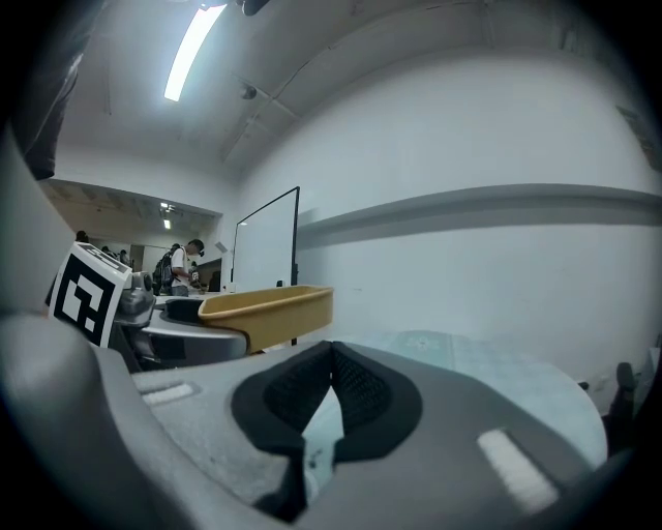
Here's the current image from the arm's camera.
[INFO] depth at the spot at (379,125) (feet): 3
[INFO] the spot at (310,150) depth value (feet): 4
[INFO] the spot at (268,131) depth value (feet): 6
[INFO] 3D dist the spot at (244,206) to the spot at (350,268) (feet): 7
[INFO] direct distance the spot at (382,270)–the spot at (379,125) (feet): 3
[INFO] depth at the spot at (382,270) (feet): 3
